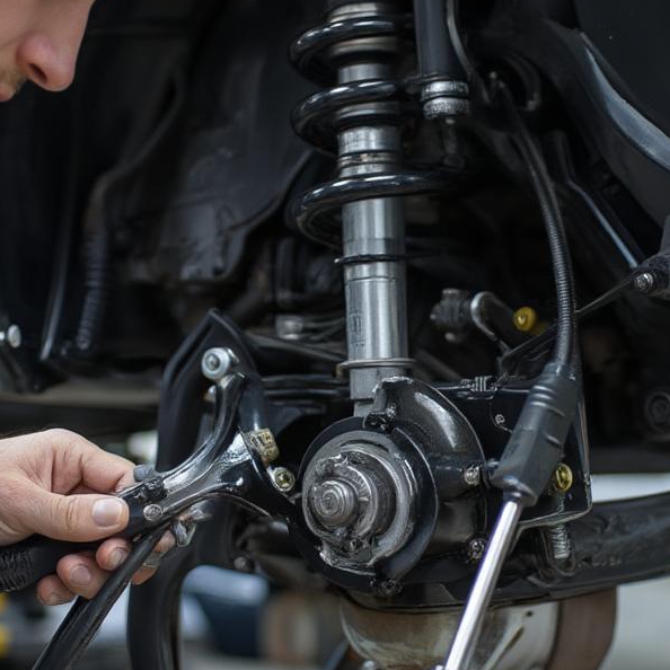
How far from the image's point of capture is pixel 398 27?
1458mm

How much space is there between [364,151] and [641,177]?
29 centimetres

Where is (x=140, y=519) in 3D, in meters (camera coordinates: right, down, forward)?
(-0.20, 0.19, 1.39)

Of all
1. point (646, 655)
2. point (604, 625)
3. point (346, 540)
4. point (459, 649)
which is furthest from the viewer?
point (646, 655)

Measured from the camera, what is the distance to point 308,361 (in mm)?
1679

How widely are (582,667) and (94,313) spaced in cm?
83

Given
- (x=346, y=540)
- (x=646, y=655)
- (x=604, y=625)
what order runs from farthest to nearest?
1. (x=646, y=655)
2. (x=604, y=625)
3. (x=346, y=540)

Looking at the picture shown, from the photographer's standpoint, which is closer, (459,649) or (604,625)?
(459,649)

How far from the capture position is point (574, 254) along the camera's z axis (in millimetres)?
1631

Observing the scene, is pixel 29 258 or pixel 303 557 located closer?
pixel 303 557

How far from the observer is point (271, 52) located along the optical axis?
1832 mm

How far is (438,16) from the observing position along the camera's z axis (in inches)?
55.3

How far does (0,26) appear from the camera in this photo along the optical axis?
1.08 meters

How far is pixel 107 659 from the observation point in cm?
394

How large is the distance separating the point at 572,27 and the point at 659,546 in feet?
2.03

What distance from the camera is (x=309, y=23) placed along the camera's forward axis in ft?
5.73

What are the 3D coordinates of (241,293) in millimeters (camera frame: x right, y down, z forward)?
(-130, -57, 1877)

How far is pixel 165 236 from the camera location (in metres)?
1.90

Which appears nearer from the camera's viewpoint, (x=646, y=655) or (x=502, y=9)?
(x=502, y=9)

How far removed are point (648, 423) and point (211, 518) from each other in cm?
56

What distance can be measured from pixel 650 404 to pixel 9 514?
0.78m

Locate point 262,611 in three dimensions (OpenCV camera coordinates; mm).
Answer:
(-253, 962, 4657)

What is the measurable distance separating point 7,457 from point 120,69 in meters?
0.72
